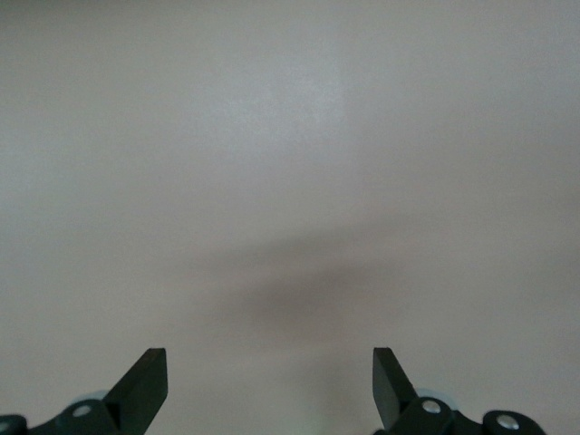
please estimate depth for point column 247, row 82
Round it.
~55 centimeters
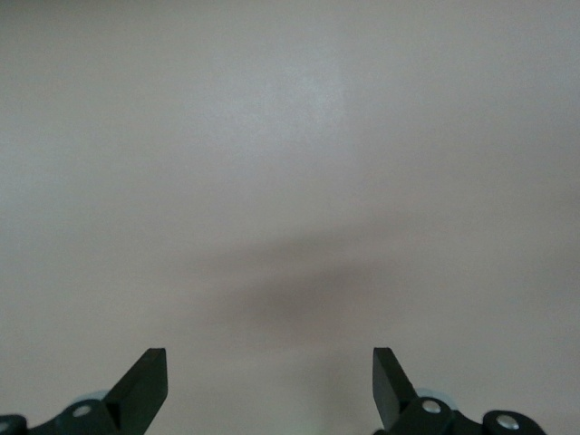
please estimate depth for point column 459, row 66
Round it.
~54 centimeters
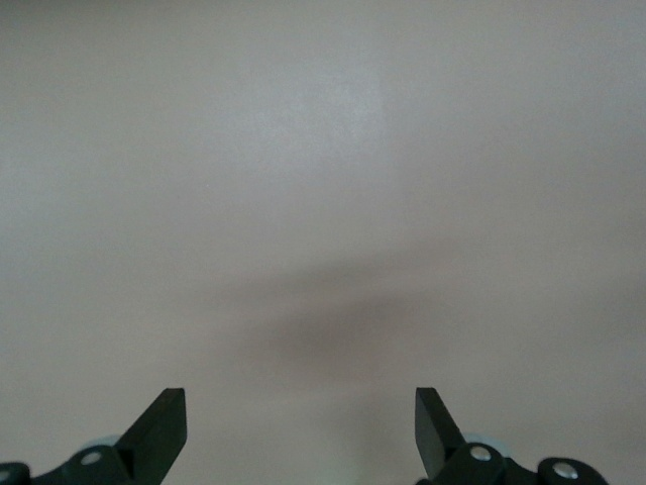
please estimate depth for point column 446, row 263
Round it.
~59 centimeters
